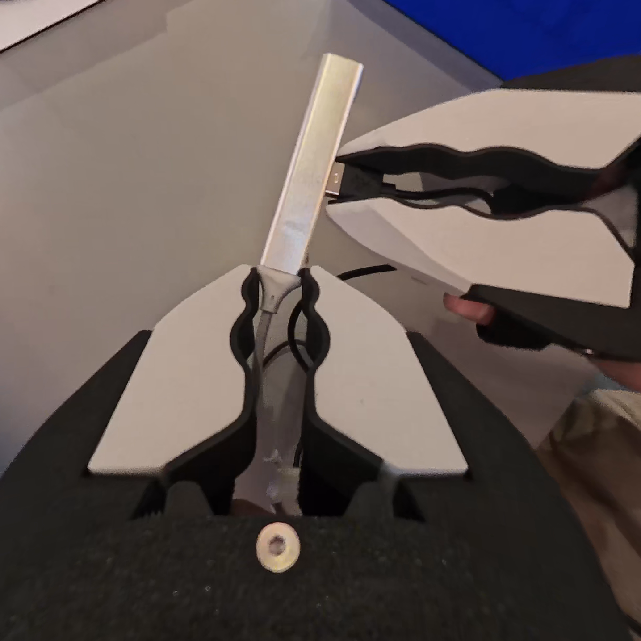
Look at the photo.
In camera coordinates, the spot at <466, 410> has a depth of 7.8 cm.
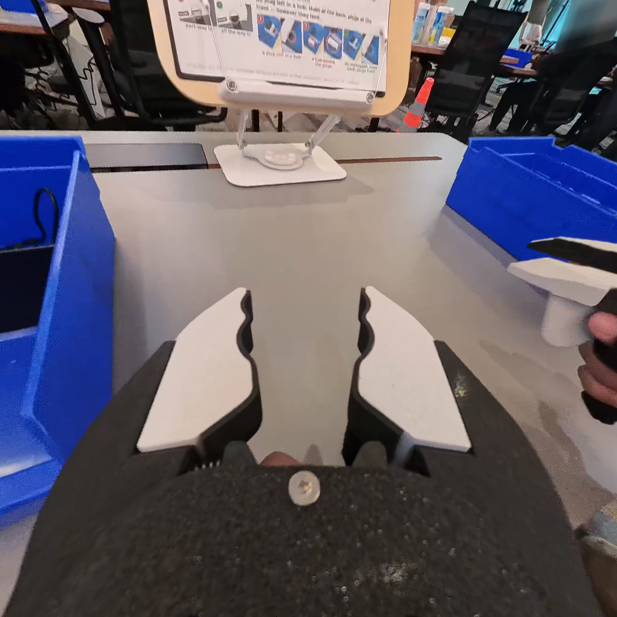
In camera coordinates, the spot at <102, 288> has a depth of 22.1 cm.
